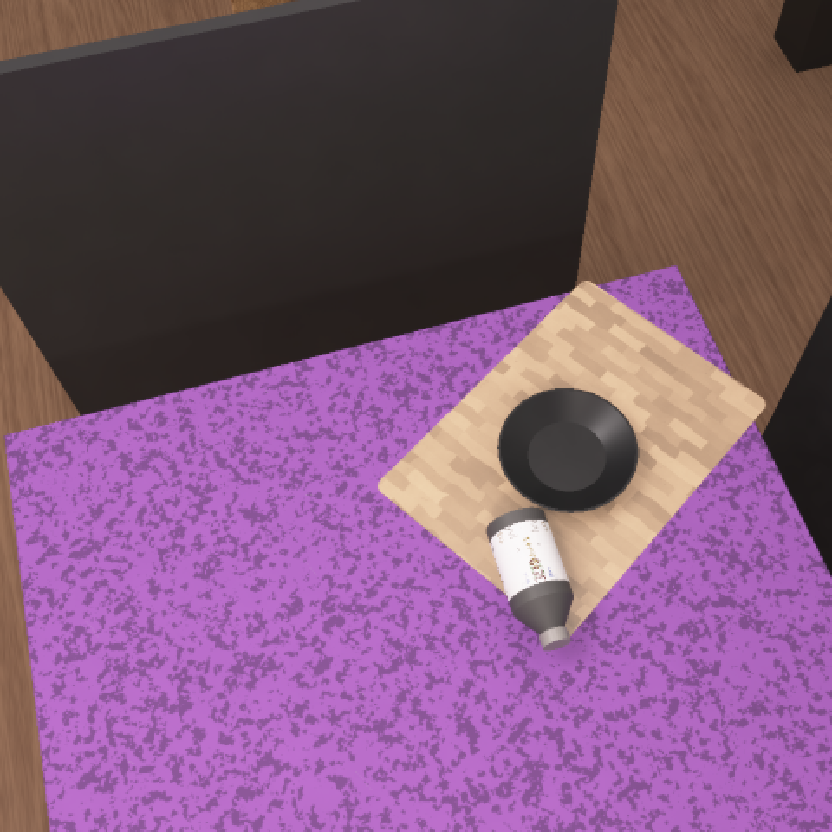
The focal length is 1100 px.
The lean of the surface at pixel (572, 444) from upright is 90°.
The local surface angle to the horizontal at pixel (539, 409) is 31°.
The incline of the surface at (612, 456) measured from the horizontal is 26°.
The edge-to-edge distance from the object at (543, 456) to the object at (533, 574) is 13 mm.
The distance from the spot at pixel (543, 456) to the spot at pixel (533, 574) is 178 mm.
